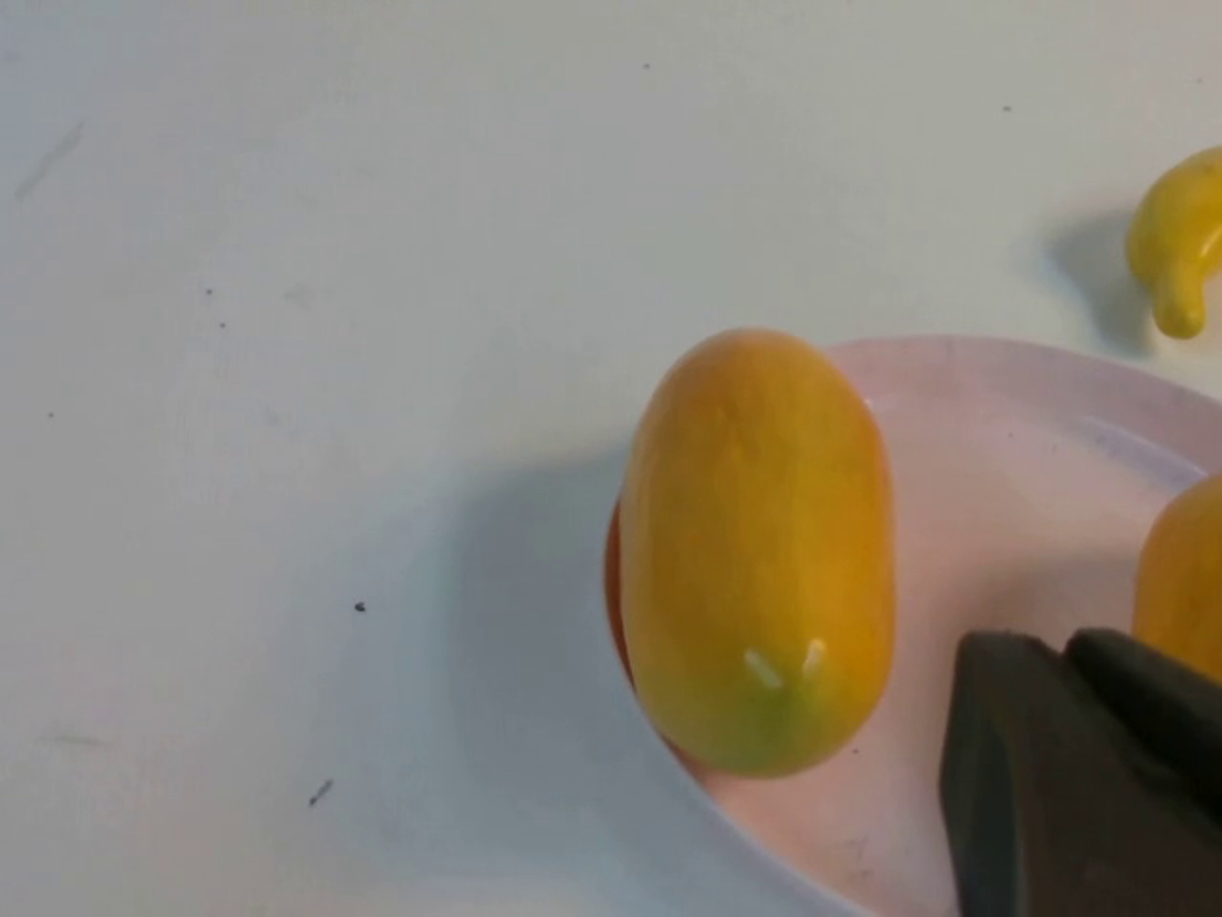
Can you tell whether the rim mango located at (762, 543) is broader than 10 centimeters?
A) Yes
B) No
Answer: B
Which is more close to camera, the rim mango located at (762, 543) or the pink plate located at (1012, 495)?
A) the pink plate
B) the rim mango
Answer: B
